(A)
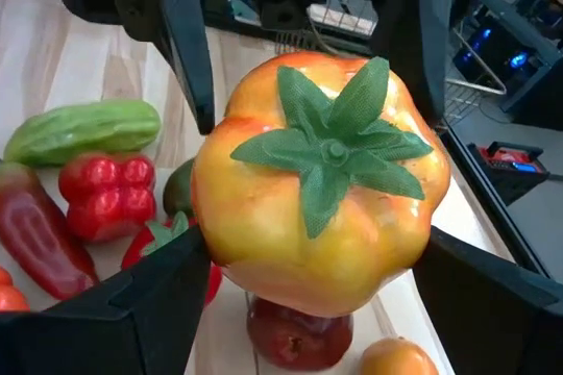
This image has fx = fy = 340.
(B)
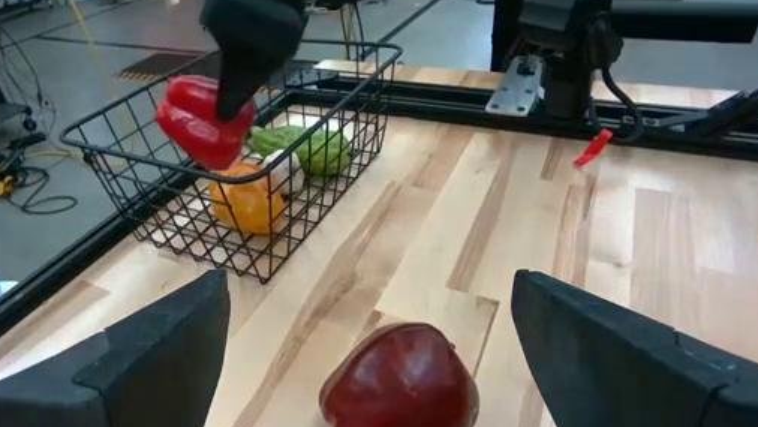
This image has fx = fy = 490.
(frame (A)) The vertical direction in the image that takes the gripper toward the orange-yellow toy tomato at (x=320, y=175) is up.
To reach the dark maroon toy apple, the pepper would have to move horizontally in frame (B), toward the right.
